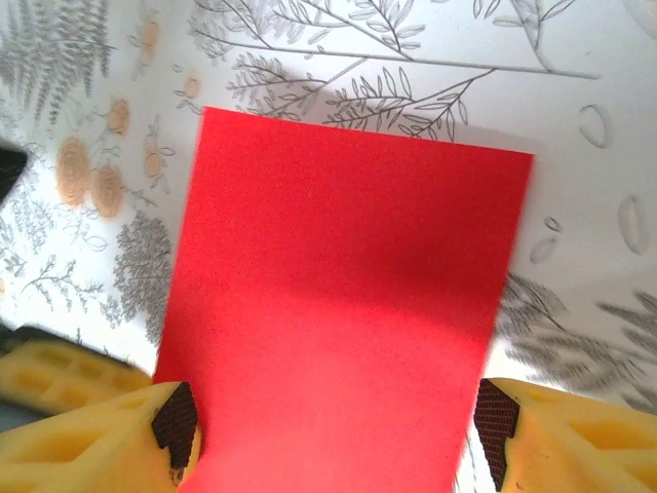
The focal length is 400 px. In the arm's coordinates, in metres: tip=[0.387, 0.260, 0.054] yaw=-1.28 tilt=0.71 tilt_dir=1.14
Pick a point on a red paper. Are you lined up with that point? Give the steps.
Red paper: at (339, 276)
Going straight down, the gripper lands at: (385, 369)
Offset right in the image: about -0.012 m
Offset up in the image: about 0.027 m
Image right, in the arm's axes = (cos(yaw), sin(yaw)) = (cos(-1.28), sin(-1.28)) = (0.287, -0.958)
Image up, in the arm's axes = (-sin(yaw), cos(yaw)) = (0.958, 0.287)
Move = offset right * image right + offset up * image up = -0.012 * (0.287, -0.958) + 0.027 * (0.958, 0.287) = (0.022, 0.019) m
Target = tip + move = (0.387, 0.260) + (0.022, 0.019) = (0.409, 0.279) m
Length of the move = sqrt(0.022^2 + 0.019^2) = 0.029 m
Lined up (within 0.02 m)? 0.029 >= 0.02, so no
